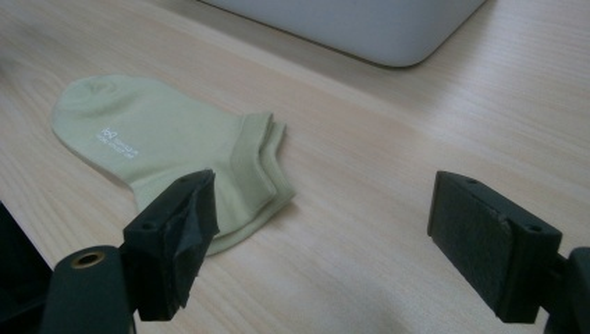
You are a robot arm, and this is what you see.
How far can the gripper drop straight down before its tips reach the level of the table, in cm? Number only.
5.2
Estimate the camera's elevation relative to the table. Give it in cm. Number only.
14.4
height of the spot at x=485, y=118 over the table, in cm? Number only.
0.0
